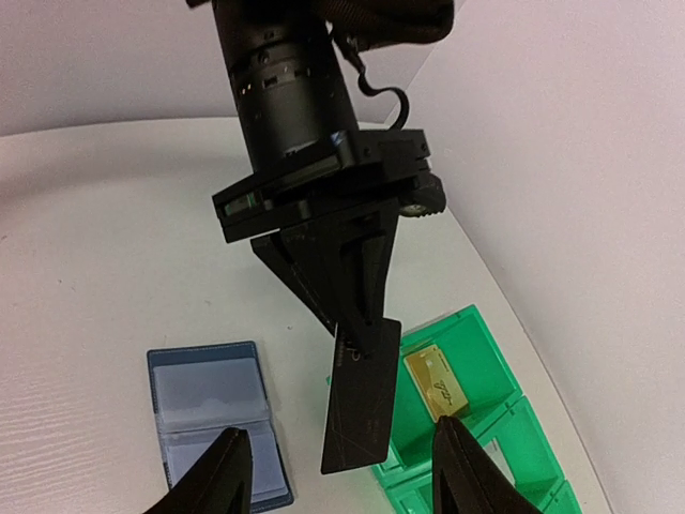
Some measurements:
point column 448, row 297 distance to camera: 50.4 cm
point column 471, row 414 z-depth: 36.6 cm
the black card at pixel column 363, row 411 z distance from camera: 18.2 cm
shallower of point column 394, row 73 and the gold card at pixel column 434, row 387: The gold card at pixel column 434, row 387
